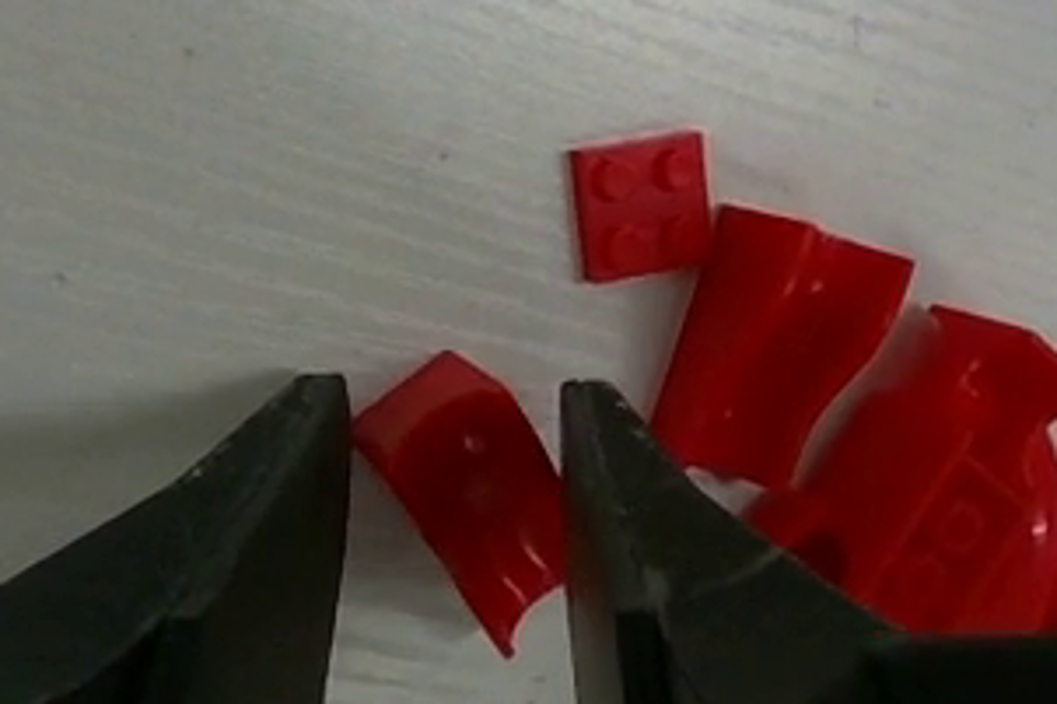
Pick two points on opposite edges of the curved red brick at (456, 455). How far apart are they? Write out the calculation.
Physical span: about 3.0 cm
Edges: (402, 378), (552, 590)
Apparent span = sqrt((552 - 402)^2 + (590 - 378)^2) = 260 px
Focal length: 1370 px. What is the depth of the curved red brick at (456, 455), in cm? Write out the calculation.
Distance from the camera = focal length * physical span / apparent span = 1370 * 3.0 / 260 = 15.8 cm
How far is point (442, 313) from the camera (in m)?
0.155
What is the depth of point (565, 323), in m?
0.161
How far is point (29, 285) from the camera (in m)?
0.139
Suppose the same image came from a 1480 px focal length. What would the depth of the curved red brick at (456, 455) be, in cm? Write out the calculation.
Distance from the camera = focal length * physical span / apparent span = 1480 * 3.0 / 260 = 17.1 cm
